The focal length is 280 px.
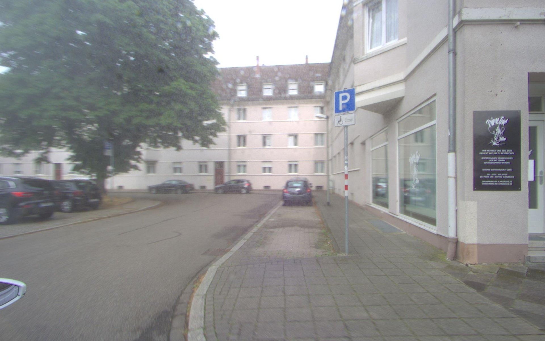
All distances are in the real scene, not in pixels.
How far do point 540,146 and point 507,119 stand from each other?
160 cm

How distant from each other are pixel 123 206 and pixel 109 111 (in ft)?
15.9

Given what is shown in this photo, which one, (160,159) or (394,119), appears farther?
(160,159)

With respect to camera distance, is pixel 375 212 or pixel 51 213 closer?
pixel 375 212

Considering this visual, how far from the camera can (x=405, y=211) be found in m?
7.91

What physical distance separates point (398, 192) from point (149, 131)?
1368 cm

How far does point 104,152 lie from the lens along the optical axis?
17602 mm

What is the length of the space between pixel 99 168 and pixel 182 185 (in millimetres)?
12256

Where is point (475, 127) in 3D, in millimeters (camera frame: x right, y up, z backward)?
(3284, 751, -4507)

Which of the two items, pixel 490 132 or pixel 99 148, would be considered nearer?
pixel 490 132

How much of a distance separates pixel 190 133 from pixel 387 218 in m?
14.7

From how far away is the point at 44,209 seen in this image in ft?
33.6

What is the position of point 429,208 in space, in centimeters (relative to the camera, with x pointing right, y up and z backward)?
(374, -76, -663)

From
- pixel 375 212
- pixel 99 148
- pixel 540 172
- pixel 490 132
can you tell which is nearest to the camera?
pixel 490 132

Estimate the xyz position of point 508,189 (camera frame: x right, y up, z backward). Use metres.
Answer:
(3.77, -0.22, -4.46)

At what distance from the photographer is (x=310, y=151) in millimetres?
31890

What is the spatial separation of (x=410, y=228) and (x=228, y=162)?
27.5 meters

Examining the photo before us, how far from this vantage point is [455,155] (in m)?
4.79

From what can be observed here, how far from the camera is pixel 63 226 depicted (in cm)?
957

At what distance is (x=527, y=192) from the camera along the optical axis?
14.7 feet

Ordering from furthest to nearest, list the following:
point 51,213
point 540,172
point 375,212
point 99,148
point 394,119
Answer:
point 99,148
point 51,213
point 375,212
point 394,119
point 540,172

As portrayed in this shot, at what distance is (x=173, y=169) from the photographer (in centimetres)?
3390

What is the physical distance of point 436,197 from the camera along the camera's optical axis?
6.39 metres
